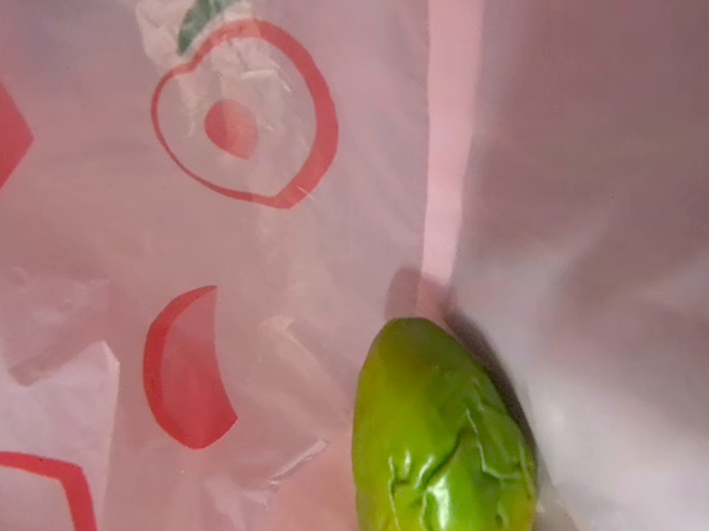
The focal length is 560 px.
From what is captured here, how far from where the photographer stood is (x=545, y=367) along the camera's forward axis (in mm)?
129

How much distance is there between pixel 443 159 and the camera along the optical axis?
12.4cm

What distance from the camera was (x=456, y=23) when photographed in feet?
0.324

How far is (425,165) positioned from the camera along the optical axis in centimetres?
13.2

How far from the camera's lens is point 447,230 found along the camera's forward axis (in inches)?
5.43

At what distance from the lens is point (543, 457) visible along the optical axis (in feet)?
0.446

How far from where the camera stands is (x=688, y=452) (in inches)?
3.99

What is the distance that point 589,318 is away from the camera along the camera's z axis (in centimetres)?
10.9

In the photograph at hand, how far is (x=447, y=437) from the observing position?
0.121 metres
